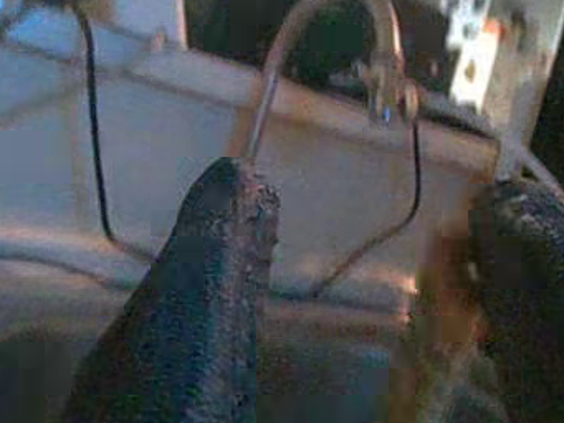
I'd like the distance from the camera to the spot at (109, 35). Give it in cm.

54.8 cm

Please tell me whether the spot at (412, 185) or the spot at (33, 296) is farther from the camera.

the spot at (412, 185)

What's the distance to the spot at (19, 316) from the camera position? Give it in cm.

51.3 cm

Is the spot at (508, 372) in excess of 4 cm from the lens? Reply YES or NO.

YES

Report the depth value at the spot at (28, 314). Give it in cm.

52.1 cm

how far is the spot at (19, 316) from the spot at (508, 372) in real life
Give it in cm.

49.2 cm

